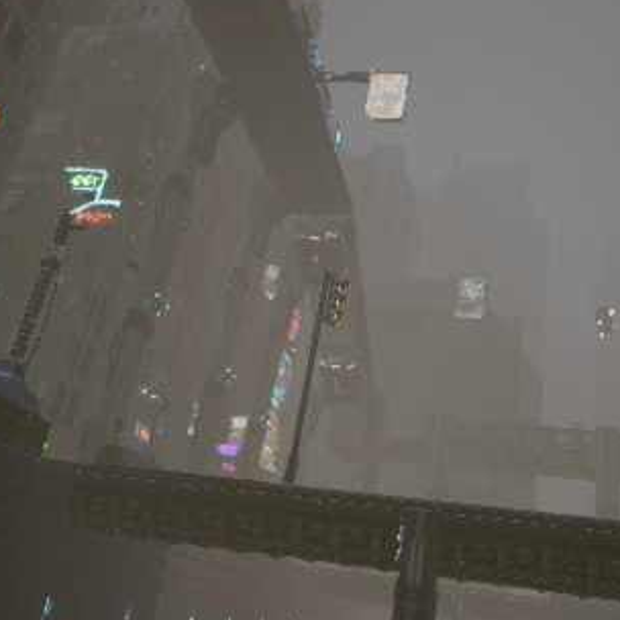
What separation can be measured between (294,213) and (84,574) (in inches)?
1318

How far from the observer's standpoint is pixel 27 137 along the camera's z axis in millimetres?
50613

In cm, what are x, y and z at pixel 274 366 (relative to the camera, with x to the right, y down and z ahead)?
(-285, 503, 5614)

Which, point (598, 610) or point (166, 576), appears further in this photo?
point (598, 610)

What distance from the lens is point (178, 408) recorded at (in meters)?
54.7

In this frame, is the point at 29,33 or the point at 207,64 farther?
the point at 207,64

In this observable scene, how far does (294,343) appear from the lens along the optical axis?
260ft

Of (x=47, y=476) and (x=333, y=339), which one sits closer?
(x=47, y=476)

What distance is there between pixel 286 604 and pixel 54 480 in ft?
100

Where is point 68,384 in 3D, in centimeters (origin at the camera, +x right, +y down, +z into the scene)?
(-1392, 455, 3927)

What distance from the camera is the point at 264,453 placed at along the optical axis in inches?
2779

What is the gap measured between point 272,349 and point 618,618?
34.8 metres

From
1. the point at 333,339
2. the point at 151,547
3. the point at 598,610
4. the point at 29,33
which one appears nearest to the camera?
the point at 151,547

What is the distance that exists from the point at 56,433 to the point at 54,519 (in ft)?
57.4

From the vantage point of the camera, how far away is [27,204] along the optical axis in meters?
43.0

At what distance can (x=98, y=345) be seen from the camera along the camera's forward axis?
41692 mm

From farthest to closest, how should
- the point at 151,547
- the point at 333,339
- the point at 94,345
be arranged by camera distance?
the point at 333,339, the point at 94,345, the point at 151,547

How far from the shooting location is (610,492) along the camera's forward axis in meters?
60.0

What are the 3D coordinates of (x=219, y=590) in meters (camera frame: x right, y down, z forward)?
(-5.04, 16.00, 36.31)

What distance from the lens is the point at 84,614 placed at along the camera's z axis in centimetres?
2517

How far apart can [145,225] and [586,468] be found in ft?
159

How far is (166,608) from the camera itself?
31122mm

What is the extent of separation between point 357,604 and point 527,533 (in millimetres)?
58037
